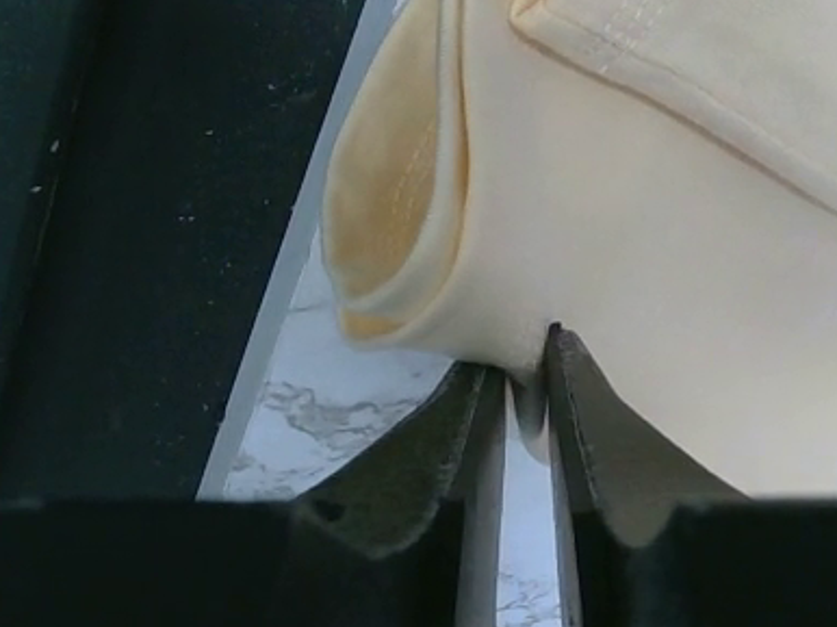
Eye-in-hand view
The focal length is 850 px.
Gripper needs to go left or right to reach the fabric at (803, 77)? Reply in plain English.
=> With the gripper as reference, the fabric at (803, 77) sits to the right.
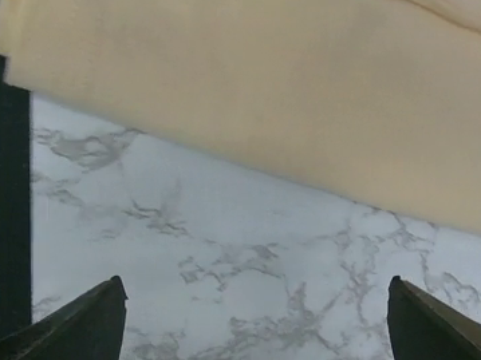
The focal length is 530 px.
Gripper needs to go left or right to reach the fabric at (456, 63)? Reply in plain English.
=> With the gripper as reference, the fabric at (456, 63) sits to the right.
